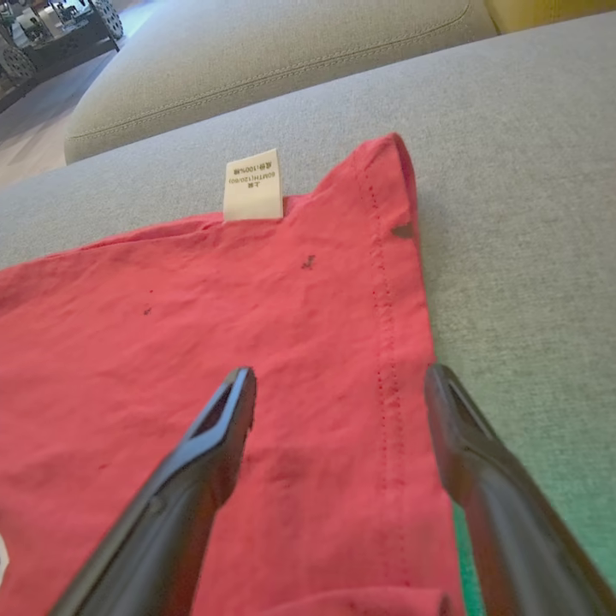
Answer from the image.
gripper aperture needed for the care label?
A) 0.027 meters B) 0.013 meters

A

Looking at this photo, what's the depth of the care label?
A) 0.090 meters B) 0.190 meters

B

